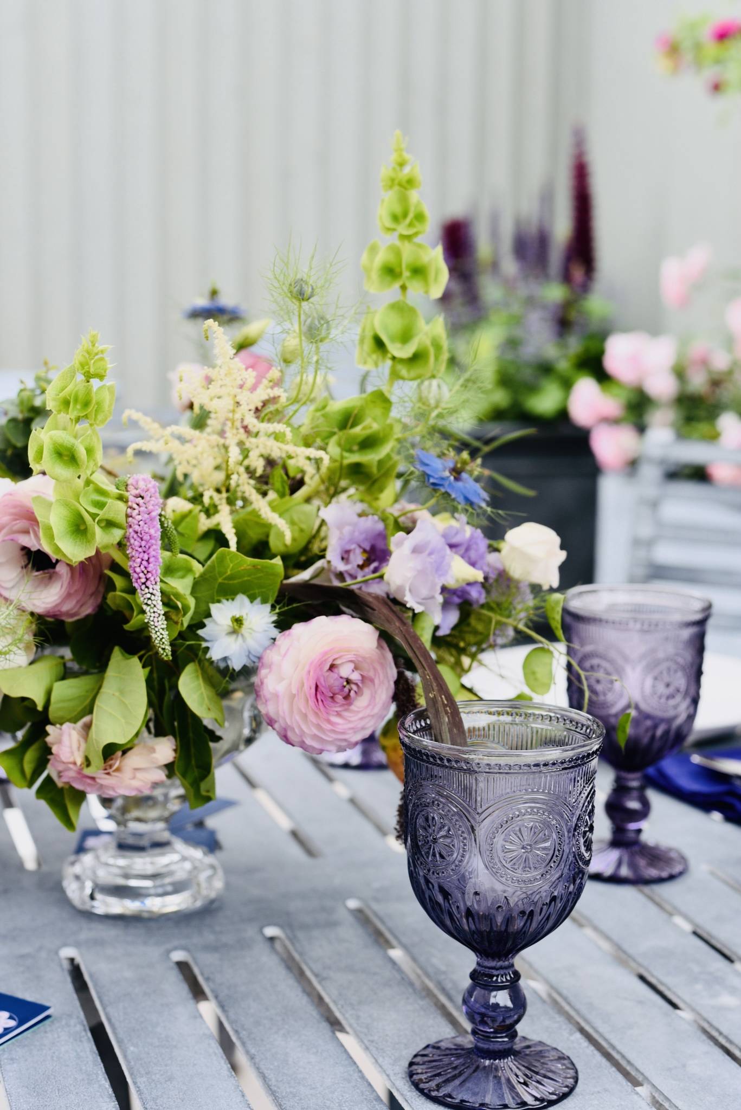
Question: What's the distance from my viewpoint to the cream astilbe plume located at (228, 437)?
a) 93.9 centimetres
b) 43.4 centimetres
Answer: a

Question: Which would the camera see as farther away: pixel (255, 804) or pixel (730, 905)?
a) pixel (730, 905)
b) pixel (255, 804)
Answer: b

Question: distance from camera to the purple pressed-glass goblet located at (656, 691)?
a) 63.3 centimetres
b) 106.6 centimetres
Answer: b

